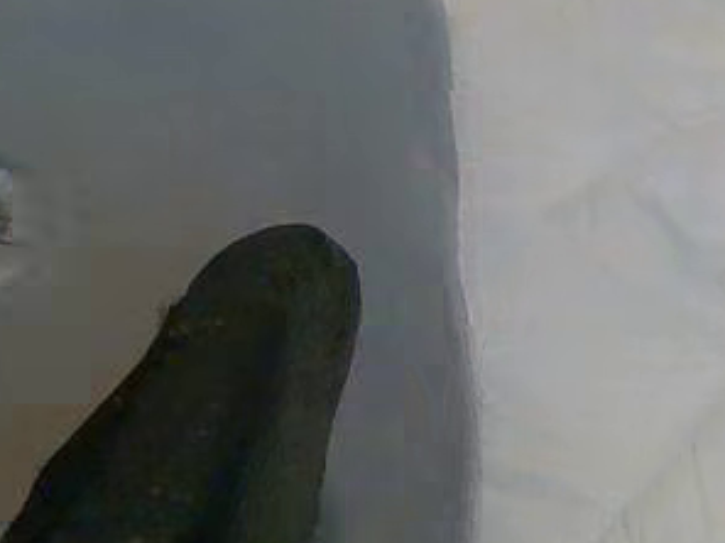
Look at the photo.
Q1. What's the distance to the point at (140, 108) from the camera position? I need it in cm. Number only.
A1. 13.5

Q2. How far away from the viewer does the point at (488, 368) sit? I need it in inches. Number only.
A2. 11.8

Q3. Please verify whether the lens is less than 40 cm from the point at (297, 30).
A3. Yes

